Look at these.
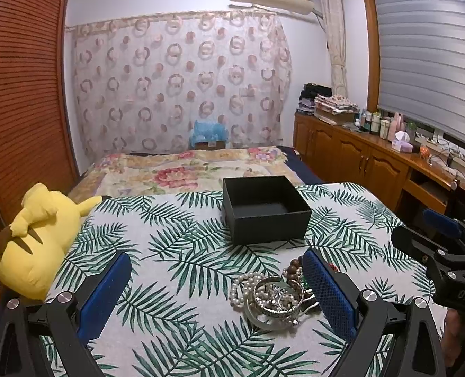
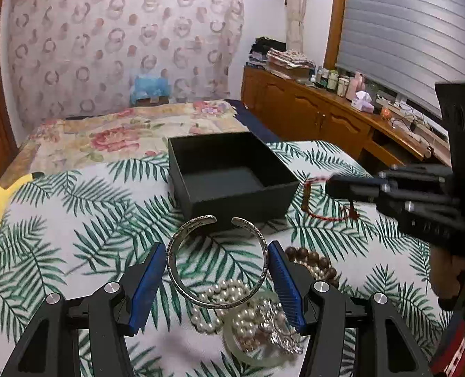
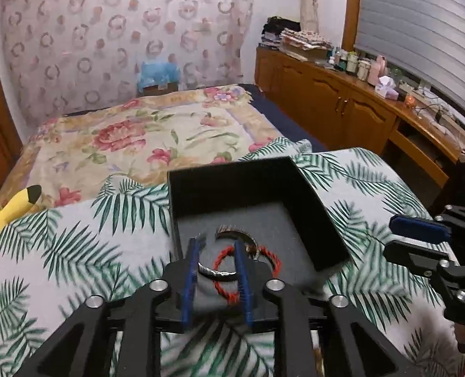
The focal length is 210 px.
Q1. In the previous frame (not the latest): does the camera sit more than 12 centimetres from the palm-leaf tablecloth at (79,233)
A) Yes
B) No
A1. A) Yes

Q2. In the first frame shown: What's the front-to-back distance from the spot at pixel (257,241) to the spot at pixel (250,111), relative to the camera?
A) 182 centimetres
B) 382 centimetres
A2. A) 182 centimetres

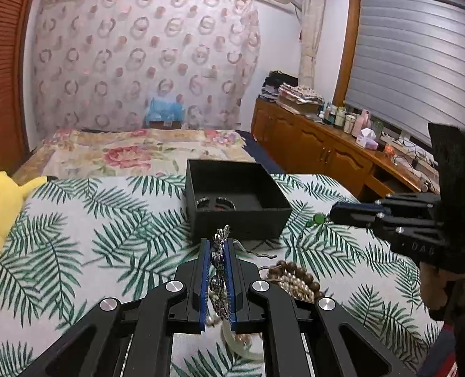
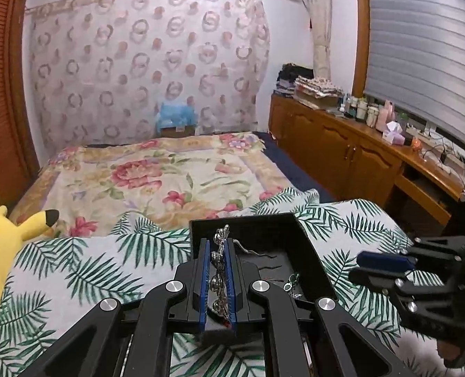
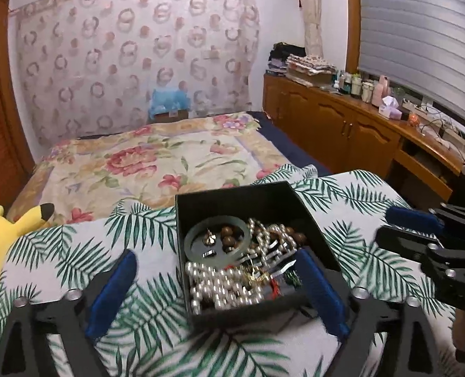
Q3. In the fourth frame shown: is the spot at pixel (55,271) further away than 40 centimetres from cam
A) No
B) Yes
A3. A) No

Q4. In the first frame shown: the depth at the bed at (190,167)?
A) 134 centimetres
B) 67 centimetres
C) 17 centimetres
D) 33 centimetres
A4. A) 134 centimetres

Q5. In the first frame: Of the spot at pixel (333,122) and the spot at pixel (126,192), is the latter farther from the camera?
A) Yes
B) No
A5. B) No

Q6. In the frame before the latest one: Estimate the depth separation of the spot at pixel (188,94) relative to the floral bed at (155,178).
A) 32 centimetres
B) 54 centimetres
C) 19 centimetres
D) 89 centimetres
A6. D) 89 centimetres

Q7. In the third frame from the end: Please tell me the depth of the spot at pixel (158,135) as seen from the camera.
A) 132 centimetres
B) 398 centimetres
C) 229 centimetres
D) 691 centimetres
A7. A) 132 centimetres

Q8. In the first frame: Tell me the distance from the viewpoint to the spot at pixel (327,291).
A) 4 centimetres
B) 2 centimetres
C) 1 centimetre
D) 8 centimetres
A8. D) 8 centimetres

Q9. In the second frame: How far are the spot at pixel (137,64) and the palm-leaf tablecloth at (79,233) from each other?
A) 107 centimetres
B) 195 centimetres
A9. B) 195 centimetres

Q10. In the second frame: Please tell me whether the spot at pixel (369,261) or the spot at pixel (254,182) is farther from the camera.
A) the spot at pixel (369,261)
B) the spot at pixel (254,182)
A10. B) the spot at pixel (254,182)

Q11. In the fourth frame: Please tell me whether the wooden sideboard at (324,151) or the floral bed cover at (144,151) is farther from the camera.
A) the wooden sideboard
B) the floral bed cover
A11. A) the wooden sideboard

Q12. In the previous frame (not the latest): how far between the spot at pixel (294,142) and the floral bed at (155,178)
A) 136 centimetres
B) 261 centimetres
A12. A) 136 centimetres

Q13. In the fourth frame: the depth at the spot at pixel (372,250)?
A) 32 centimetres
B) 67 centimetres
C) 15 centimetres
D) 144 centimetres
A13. A) 32 centimetres

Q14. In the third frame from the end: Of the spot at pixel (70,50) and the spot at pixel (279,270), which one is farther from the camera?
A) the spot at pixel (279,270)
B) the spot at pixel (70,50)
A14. B) the spot at pixel (70,50)

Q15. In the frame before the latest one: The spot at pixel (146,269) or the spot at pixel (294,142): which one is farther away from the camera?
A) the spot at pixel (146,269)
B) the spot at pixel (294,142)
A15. B) the spot at pixel (294,142)

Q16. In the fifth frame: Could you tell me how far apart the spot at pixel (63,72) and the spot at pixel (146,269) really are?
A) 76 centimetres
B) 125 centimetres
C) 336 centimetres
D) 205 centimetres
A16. D) 205 centimetres

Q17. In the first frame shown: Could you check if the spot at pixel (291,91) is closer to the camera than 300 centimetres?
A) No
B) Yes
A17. B) Yes

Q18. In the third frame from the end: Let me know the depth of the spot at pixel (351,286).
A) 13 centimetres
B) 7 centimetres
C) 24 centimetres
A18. C) 24 centimetres

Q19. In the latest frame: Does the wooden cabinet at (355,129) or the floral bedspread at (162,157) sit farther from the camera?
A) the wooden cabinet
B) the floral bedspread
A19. A) the wooden cabinet

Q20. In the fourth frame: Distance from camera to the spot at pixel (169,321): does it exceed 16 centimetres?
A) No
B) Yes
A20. A) No

